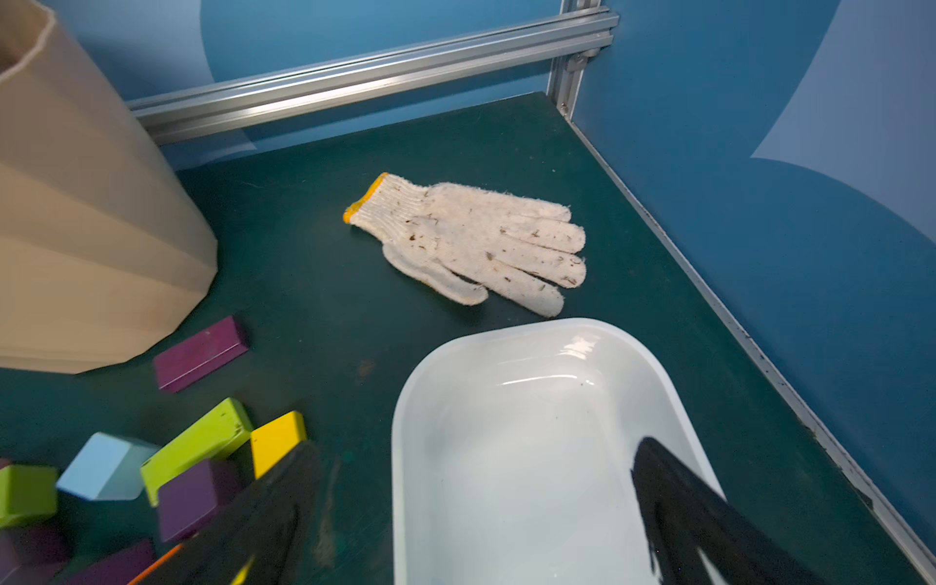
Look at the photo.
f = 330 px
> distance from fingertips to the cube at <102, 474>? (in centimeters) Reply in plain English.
Straight-line range from the fingertips to the cube at <102, 474>: 26.3 cm.
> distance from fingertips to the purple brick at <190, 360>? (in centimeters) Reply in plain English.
Straight-line range from the fingertips to the purple brick at <190, 360>: 27.2 cm.
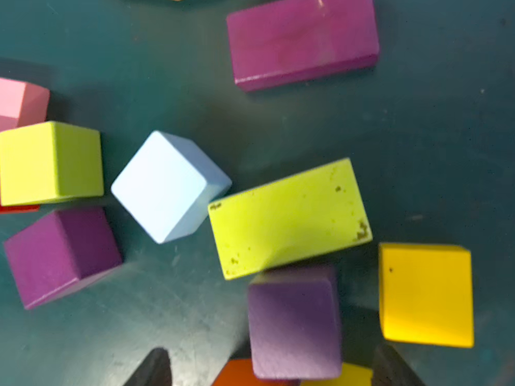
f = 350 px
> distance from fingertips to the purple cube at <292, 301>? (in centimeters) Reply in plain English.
Straight-line range from the fingertips to the purple cube at <292, 301>: 2.6 cm.
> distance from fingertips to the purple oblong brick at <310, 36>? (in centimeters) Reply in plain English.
Straight-line range from the fingertips to the purple oblong brick at <310, 36>: 11.0 cm.
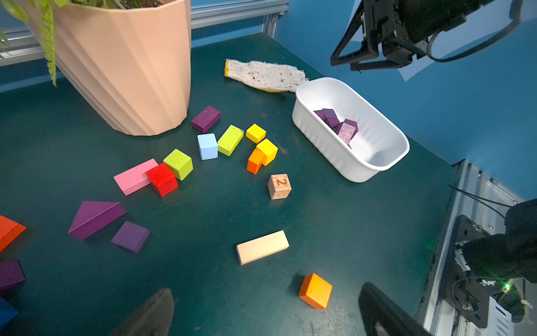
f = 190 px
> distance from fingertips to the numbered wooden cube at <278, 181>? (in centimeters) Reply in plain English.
Straight-line range from the fingertips to the numbered wooden cube at <278, 181>: 22.3 cm.
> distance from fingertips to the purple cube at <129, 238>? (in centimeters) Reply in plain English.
Straight-line range from the fingertips to the purple cube at <129, 238>: 22.2 cm.
